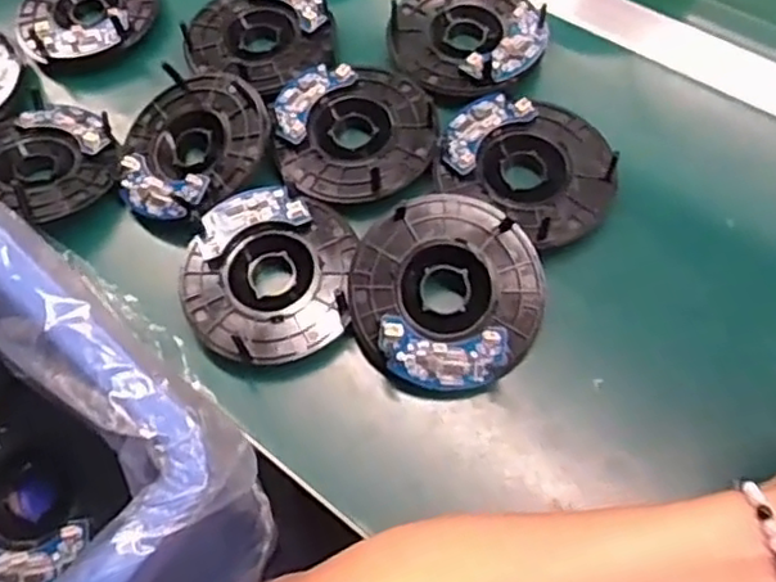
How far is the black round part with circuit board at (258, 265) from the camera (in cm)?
43.0
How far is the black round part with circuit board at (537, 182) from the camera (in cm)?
44.9
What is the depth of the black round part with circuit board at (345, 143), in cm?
47.5
